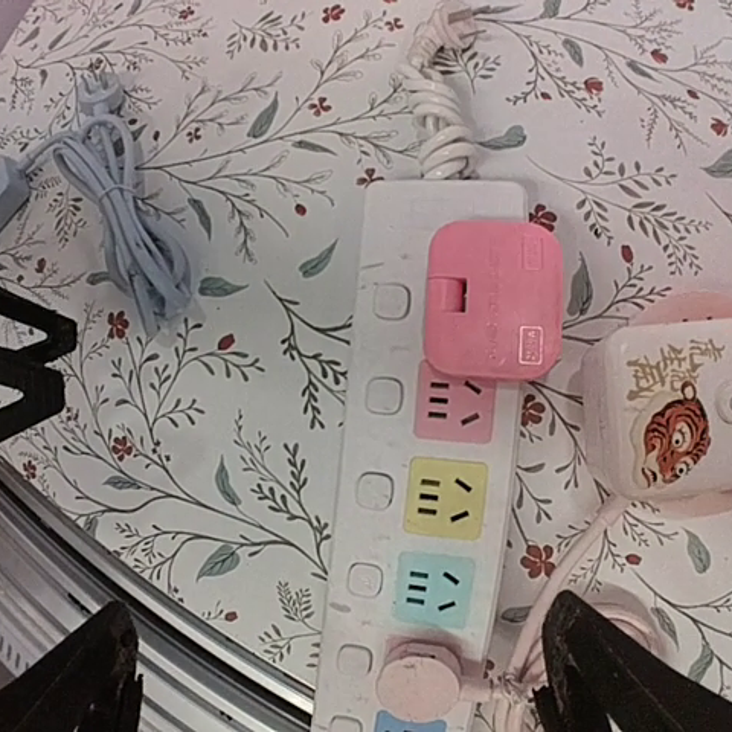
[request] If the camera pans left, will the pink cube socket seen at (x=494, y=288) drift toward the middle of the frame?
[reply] no
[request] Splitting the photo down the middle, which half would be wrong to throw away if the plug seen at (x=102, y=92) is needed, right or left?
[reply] left
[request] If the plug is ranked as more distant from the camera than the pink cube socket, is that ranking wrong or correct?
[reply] correct
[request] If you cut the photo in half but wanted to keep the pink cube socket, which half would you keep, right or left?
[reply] right
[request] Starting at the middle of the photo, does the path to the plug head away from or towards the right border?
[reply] away from
